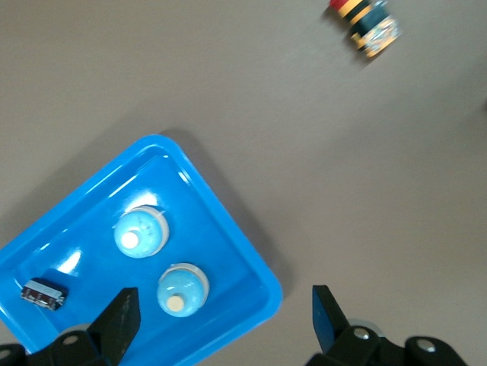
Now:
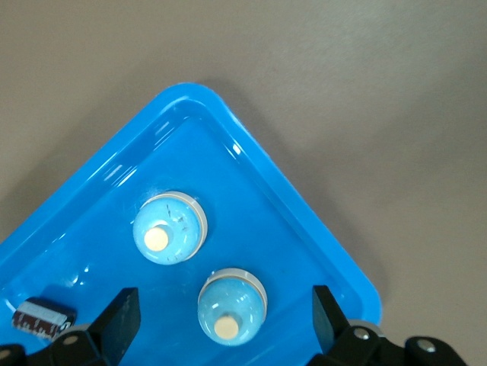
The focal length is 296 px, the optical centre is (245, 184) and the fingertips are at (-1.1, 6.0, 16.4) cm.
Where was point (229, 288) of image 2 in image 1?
[181, 277]
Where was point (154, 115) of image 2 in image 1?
[131, 155]
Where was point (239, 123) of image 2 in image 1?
[191, 163]
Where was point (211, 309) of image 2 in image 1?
[166, 290]
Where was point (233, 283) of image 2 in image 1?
[184, 273]
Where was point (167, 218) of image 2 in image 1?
[138, 226]
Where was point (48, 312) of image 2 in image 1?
[47, 288]
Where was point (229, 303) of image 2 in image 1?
[179, 287]
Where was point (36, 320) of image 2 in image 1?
[38, 294]
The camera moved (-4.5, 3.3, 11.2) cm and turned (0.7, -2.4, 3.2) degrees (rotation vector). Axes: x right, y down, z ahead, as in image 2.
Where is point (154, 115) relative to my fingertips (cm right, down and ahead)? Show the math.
Match in image 1: (131, 155)
Lens distortion: small
Without the rotation = (131, 155) rotated by (-0.7, 2.4, -3.2) degrees = (144, 165)
Parallax in y = 165 - 115 = 50 px
Pixels from centre = 165 - 184 = -19 px
Depth = (focal length · move down - pixels from centre · move ahead) / parallax = (296 · 3.3 - (-19) · 11.2) / 50 = (976.8 - (-212.8)) / 50 = 1189.6 / 50 = 23.8 cm
Right of the camera = (x - centre x) · depth / focal length = (154 - 245) · 23.8 / 296 = -7.3 cm
Down from the camera = (y - centre y) · depth / focal length = (115 - 184) · 23.8 / 296 = -5.5 cm
Offset = (right, down, depth) - fingertips = (-7.3, -5.5, 23.8) - (-1.1, 6.0, 16.4) = (-6.2, -11.5, 7.4) cm
Would the fingertips close on that exact spot? no
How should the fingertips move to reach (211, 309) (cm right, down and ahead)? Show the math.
Match in image 1: (166, 290)
Lens distortion: small
Without the rotation = (166, 290) rotated by (-0.7, 2.4, -3.2) degrees = (185, 297)
Parallax in x = 185 - 211 = -26 px
Pixels from centre = 185 - 245 = -60 px
Depth = (focal length · move right - pixels from centre · move ahead) / parallax = (296 · (-4.5) - (-60) · 11.2) / (-26) = (-1332 - (-672)) / (-26) = -660 / (-26) = 25.4 cm
Right of the camera = (x - centre x) · depth / focal length = (211 - 245) · 25.4 / 296 = -2.9 cm
Down from the camera = (y - centre y) · depth / focal length = (309 - 184) · 25.4 / 296 = 10.7 cm
Offset = (right, down, depth) - fingertips = (-2.9, 10.7, 25.4) - (-1.1, 6.0, 16.4) = (-1.8, 4.7, 9.0) cm
Would the fingertips close on that exact spot? no
